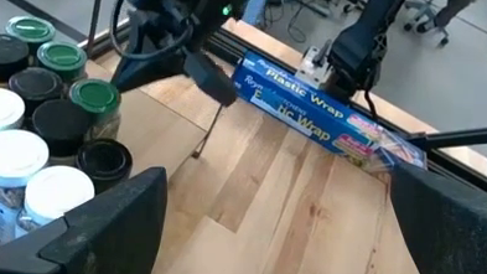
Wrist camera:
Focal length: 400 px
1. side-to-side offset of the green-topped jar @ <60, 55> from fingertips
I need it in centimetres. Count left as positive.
+18.1
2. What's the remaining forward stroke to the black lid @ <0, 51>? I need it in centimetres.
25.5
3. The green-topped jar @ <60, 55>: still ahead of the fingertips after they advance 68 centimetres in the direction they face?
No
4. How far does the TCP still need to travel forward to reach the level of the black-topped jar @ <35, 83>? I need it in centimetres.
23.7
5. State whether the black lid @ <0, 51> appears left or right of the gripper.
left
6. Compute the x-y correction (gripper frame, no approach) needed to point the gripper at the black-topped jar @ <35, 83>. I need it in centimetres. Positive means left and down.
(+18.7, +4.0)
